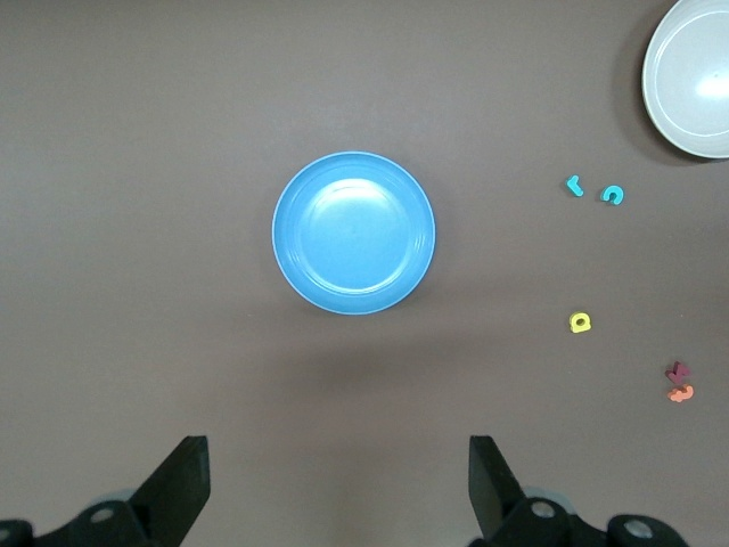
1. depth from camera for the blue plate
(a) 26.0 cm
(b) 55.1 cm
(b) 55.1 cm
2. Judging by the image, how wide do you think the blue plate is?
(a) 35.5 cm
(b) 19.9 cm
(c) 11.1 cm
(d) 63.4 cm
(b) 19.9 cm
